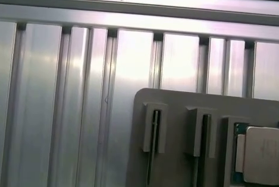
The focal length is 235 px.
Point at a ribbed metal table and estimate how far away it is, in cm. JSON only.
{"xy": [25, 120], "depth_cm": 20.0}
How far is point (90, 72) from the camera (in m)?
0.201
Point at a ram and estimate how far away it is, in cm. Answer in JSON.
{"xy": [151, 168], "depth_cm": 18.6}
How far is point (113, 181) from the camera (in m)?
0.194
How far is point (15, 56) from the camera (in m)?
0.203
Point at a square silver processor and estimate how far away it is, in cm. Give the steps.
Position in the image: (267, 154)
Opposite edges: (267, 185), (271, 128)
Span in pixels = √((271 - 267)² + (185 - 128)²) = 57 px
Actual span ≈ 4.3 cm
Depth = focal length · actual span / span in pixels = 235 · 4.3 / 57 = 17.7 cm
